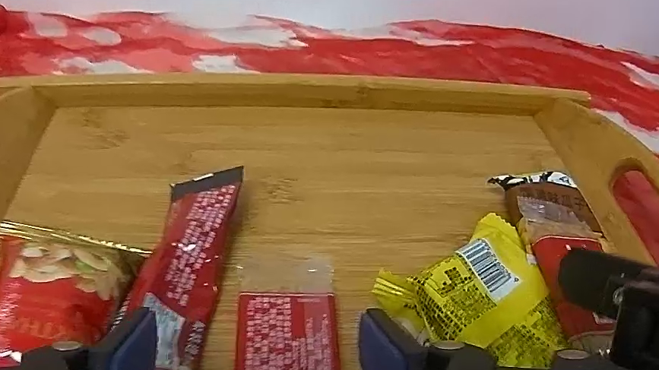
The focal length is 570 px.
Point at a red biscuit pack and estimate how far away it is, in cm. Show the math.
Position in the image: (286, 357)
Endpoints: (236, 339), (338, 344)
Size in pixels = √((338 - 236)² + (344 - 339)²) = 102 px
Actual size ≈ 3.6 cm
Depth = focal length · actual size / size in pixels = 570 · 3.6 / 102 = 20.1 cm
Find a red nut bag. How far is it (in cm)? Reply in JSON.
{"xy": [45, 304], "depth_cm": 16.6}
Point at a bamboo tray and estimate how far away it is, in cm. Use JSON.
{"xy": [83, 159], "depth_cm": 28.6}
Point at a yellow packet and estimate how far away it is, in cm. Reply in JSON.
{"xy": [486, 304], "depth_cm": 19.2}
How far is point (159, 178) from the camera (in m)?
0.28
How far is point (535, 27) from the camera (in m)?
0.52
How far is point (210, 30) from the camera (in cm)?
47.0
